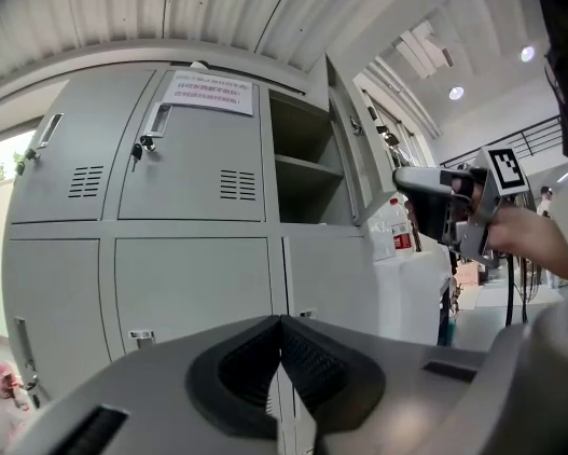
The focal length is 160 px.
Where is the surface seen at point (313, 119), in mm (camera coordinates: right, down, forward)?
(108, -394, 533)

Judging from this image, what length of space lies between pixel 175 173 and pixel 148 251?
5.70 inches

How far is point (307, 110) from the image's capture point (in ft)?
1.634

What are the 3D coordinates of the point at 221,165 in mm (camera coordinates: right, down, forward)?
(-121, -122, 296)

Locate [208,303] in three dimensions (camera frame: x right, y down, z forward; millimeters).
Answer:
(-123, 123, 233)

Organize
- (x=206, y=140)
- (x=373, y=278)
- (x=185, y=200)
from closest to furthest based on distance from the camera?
(x=185, y=200)
(x=206, y=140)
(x=373, y=278)

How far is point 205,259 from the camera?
248 millimetres

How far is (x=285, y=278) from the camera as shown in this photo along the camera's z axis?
1.006 feet

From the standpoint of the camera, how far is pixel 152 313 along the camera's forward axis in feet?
0.617

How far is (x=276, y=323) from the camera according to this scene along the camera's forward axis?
96 mm

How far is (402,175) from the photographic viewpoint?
0.631ft

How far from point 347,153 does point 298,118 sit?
21.9cm

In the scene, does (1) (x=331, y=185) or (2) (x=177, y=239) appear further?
(1) (x=331, y=185)

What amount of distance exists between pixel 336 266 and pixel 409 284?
0.275 meters

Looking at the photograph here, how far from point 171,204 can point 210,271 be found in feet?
0.432

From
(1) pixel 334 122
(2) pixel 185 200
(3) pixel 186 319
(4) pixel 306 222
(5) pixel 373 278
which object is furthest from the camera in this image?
(4) pixel 306 222

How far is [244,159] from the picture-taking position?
1.057ft

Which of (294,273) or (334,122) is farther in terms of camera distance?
(334,122)

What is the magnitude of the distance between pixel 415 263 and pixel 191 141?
2.336ft

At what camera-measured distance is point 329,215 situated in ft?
1.999

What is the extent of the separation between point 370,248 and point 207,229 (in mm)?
431

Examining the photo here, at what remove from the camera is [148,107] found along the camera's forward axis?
0.793 feet

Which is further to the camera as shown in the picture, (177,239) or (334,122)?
(334,122)
